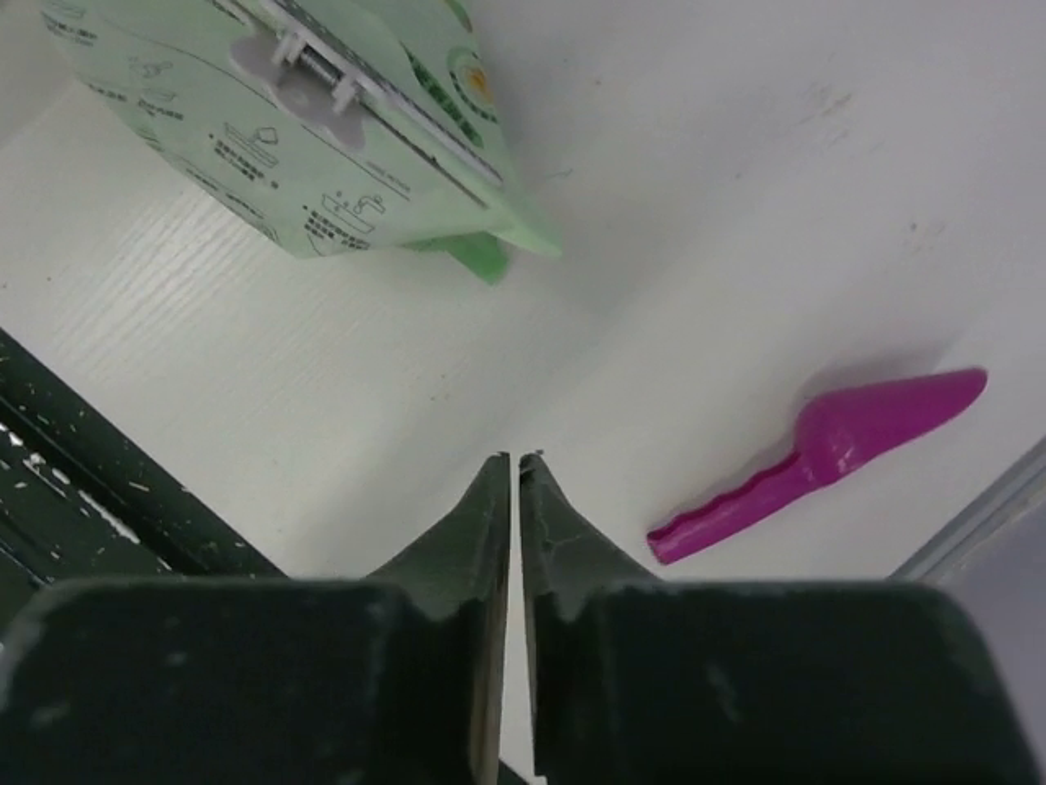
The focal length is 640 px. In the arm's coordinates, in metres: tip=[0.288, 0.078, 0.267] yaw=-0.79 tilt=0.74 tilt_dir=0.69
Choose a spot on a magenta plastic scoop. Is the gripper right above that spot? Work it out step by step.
Magenta plastic scoop: pixel (847, 426)
Going straight down, the gripper lands at: (480, 358)
Offset right in the image ≈ 0.221 m
Offset up in the image ≈ -0.037 m
Image right, in the arm's axes = (cos(yaw), sin(yaw)) = (cos(-0.79), sin(-0.79)) = (0.704, -0.710)
Image up, in the arm's axes = (-sin(yaw), cos(yaw)) = (0.710, 0.704)
Move = offset right × image right + offset up × image up = 0.221 × (0.704, -0.710) + (-0.037) × (0.710, 0.704) = (0.129, -0.183) m
New position = tip + move = (0.288, 0.078) + (0.129, -0.183) = (0.417, -0.105) m
Distance to move = √(0.129² + (-0.183)²) = 0.224 m
Lined up (within 0.02 m)? 0.224 ≥ 0.02, so no
